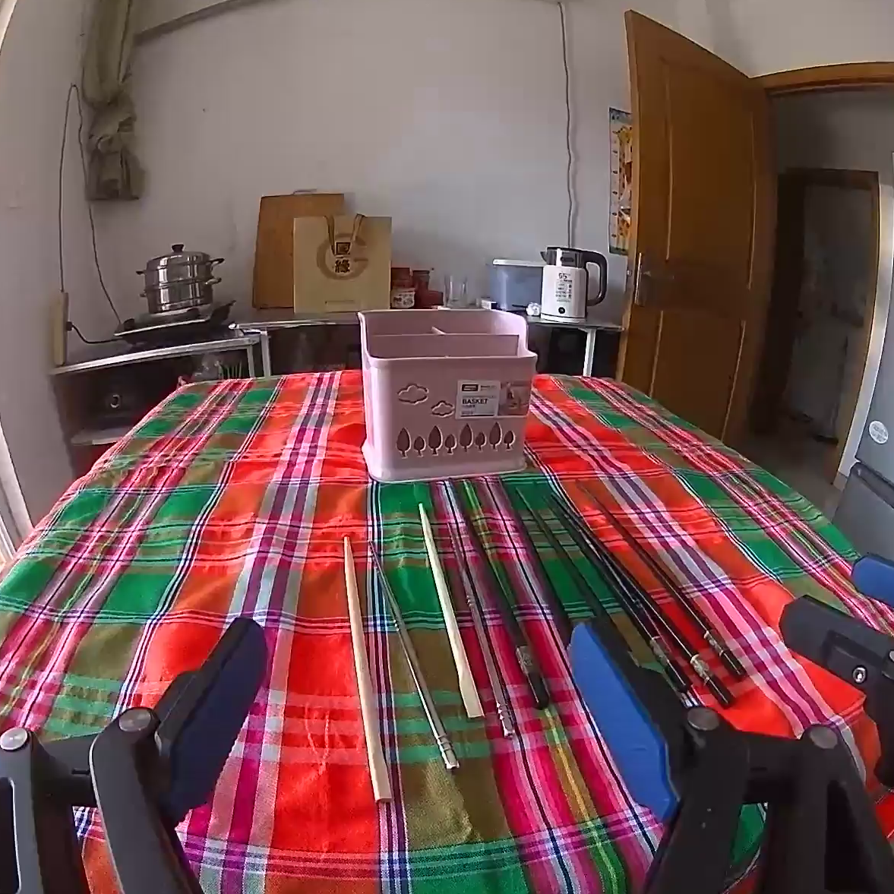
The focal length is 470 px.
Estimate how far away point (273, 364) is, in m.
1.551
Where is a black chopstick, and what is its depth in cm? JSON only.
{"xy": [728, 656], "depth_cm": 22.2}
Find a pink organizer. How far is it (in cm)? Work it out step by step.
Position in the image: (445, 375)
Edges: (364, 396), (530, 392)
Size in pixels = sqrt((530 - 364)^2 + (396 - 392)^2) = 166 px
Physical size ≈ 14.5 cm
Depth = focal length * physical size / size in pixels = 470 * 14.5 / 166 = 41.1 cm
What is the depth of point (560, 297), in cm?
128.6
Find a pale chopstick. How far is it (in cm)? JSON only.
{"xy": [381, 783], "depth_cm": 16.7}
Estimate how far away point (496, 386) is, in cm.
39.0
